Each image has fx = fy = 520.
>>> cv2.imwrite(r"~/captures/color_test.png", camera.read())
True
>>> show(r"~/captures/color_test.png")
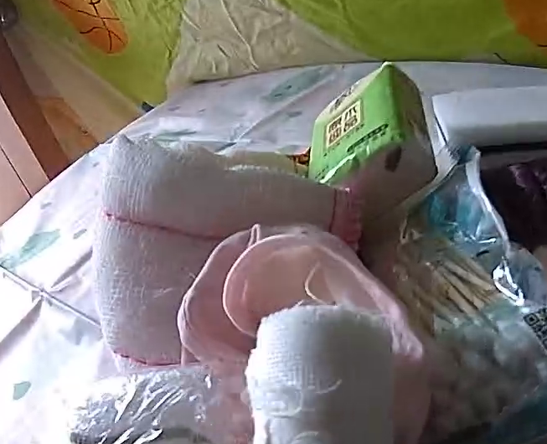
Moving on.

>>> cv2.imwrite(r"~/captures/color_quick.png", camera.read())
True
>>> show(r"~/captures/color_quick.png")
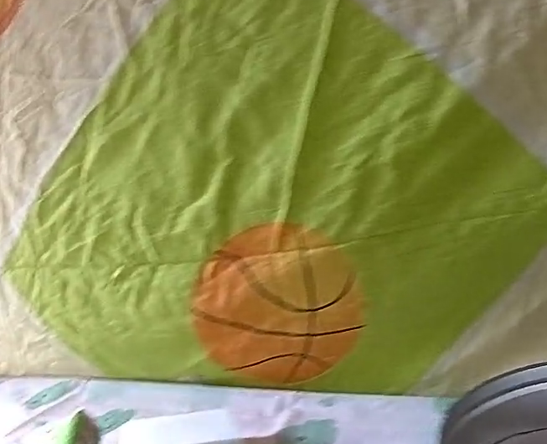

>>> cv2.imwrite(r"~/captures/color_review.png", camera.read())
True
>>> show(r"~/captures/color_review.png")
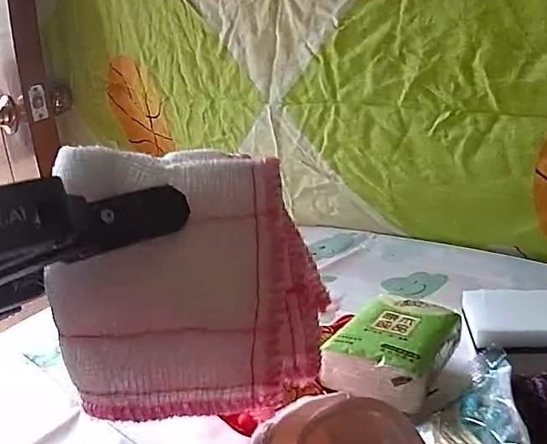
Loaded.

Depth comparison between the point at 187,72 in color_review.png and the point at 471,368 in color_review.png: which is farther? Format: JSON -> {"result": "point at 187,72 in color_review.png"}
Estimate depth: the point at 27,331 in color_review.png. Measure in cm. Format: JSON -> {"result_cm": 42.5}
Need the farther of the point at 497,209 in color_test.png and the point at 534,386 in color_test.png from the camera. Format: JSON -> {"result": "point at 497,209 in color_test.png"}
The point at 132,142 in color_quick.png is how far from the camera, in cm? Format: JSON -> {"result_cm": 43.6}
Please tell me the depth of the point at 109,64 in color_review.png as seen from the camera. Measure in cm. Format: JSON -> {"result_cm": 66.7}
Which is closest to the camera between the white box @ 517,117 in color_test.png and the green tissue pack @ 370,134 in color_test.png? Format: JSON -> {"result": "green tissue pack"}
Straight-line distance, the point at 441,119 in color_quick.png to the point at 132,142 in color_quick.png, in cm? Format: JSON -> {"result_cm": 25.2}
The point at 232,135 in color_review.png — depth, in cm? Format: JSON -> {"result_cm": 55.6}
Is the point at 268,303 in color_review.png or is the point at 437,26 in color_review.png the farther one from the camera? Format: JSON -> {"result": "point at 437,26 in color_review.png"}
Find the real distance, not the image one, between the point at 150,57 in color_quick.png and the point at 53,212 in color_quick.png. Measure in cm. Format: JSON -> {"result_cm": 17.5}
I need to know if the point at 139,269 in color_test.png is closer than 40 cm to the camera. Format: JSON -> {"result": true}
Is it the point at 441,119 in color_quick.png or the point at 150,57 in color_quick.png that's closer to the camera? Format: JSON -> {"result": "point at 441,119 in color_quick.png"}
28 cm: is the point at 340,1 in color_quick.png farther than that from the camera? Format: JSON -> {"result": true}
